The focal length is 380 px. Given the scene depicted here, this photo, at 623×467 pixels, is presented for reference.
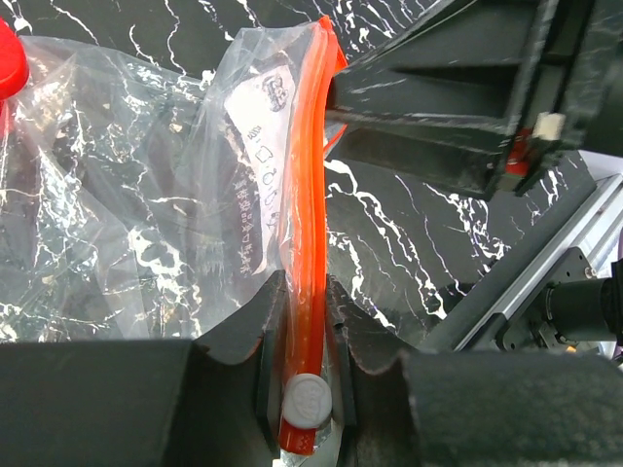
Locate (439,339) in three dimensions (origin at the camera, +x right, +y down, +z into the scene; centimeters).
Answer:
(11.7, 9.5, 35.0)

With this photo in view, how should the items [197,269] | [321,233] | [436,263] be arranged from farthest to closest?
[436,263]
[197,269]
[321,233]

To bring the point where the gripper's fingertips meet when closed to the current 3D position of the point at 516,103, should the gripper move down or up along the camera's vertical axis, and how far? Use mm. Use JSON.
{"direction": "up", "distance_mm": 62}

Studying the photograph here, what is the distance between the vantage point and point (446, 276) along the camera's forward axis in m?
0.37

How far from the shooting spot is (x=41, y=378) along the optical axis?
1.26 inches

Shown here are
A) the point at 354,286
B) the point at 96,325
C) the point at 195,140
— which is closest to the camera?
the point at 96,325

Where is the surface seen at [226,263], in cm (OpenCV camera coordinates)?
(-6.3, 1.9, 27.8)

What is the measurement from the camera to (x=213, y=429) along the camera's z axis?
0.05 m

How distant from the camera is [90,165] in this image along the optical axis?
0.25 m

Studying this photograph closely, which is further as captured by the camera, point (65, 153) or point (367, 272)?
point (367, 272)

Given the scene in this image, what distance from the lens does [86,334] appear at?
229mm

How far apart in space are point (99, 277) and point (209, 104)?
154mm

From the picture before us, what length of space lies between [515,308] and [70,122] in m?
0.43

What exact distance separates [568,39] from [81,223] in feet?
0.89

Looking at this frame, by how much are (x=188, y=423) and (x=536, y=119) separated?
0.480 ft

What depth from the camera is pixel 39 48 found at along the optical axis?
256mm

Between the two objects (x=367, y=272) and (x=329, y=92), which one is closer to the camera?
(x=329, y=92)

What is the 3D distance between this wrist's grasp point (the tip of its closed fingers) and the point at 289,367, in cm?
3.7

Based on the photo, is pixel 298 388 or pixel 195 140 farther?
pixel 195 140

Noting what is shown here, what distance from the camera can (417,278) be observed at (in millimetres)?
354

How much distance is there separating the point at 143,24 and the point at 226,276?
0.21 meters

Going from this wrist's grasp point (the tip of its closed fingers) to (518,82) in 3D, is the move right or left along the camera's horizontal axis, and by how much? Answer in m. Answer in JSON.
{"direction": "right", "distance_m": 0.068}

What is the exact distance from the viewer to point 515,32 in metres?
0.13

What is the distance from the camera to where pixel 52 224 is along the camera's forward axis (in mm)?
235

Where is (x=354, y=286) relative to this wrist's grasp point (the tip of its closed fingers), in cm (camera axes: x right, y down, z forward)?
(3.7, 2.3, 17.2)

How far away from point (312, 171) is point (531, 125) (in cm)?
8.2

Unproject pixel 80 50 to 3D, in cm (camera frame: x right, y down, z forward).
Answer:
(-16.6, -13.3, 26.8)
